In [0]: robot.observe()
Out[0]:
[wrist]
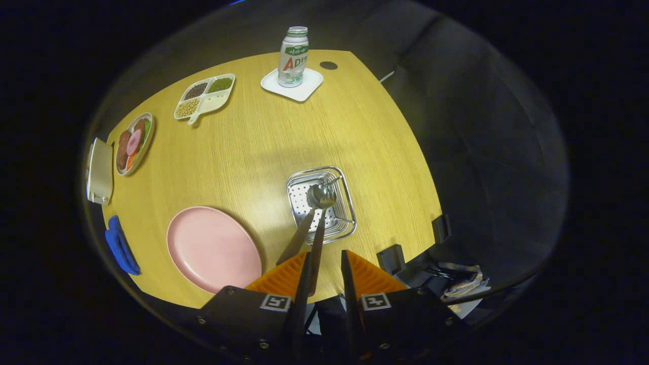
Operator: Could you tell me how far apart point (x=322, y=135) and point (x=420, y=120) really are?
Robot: 21.9 inches.
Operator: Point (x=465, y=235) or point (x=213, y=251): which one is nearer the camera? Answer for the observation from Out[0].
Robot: Point (x=213, y=251).
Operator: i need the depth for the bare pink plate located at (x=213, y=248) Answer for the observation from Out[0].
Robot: 9.1 inches.
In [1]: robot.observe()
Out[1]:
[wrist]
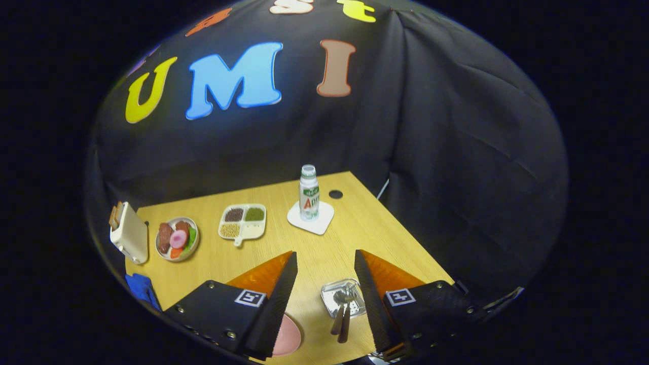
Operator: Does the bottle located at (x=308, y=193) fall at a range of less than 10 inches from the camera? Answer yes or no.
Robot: No.
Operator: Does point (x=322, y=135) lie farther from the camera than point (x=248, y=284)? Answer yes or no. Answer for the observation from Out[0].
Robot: Yes.
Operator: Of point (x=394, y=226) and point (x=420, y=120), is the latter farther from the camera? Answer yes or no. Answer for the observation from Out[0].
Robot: Yes.
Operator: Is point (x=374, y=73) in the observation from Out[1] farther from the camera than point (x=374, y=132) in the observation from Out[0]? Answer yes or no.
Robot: Yes.
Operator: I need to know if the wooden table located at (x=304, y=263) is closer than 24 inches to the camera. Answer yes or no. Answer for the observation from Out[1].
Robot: Yes.
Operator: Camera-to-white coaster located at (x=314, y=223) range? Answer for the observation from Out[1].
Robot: 20.6 inches.
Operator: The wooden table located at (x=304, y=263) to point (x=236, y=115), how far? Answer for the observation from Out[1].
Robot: 23.3 inches.
